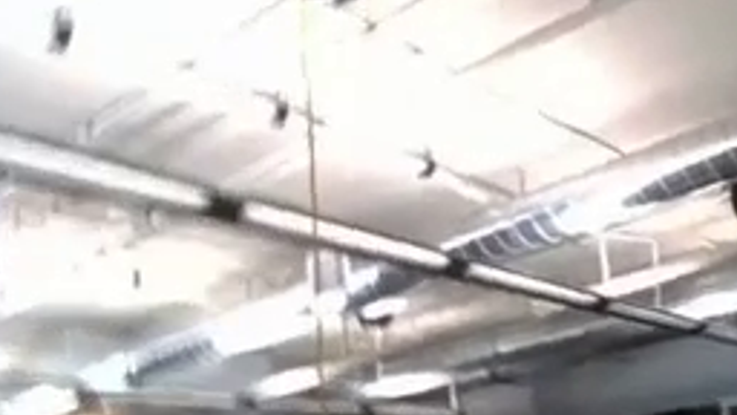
Is point 692,309 out past 3 meters from the camera? Write 1 for yes and 0 for no.
1
Which one is closer to the lens, point 571,12 or point 375,335, in this image?
Point 571,12.
which is nearer, point 113,15 or point 430,370
Point 113,15.
I want the one farther from the camera, point 272,12 or point 724,324.
Point 724,324.
Find the distance between point 571,12 and point 113,15.
1.59 meters.
What is the Euclidean distance between point 430,370 and point 375,335?
0.40 meters.
